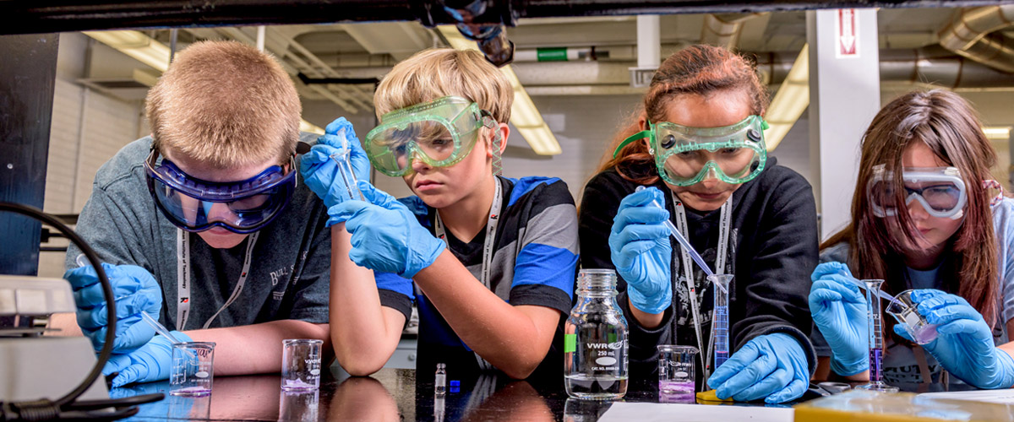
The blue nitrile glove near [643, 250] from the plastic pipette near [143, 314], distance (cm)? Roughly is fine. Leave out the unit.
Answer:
53
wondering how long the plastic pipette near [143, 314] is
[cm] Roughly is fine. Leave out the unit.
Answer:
14
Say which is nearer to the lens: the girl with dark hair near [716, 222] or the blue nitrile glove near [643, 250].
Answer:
blue nitrile glove
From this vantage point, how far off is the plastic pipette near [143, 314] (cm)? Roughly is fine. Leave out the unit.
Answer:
92
